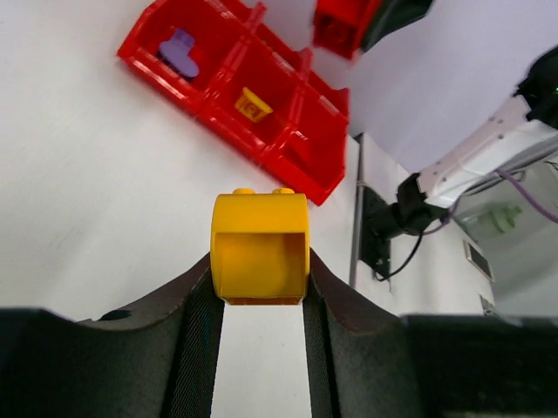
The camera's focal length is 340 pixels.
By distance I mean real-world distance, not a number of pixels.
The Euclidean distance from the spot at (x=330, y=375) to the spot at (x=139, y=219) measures 34.9 cm.
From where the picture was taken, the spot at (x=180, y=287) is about 9.5 cm away.
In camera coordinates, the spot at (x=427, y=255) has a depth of 82.1 cm.
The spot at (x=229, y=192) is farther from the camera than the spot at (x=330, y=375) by 41.5 cm.
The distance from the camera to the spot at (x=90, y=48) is 42.9 cm.
